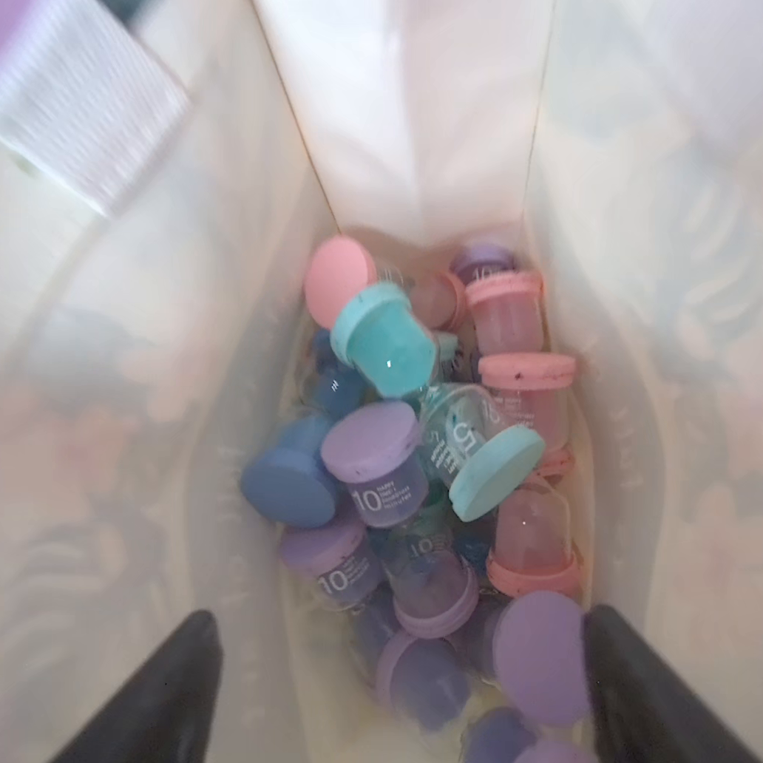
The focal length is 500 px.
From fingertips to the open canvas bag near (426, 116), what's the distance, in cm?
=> Around 17.6cm.
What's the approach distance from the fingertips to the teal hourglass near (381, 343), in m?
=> Around 0.138m.
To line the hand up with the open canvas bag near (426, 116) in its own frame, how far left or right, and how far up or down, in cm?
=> Right 1.0cm and up 8.0cm.
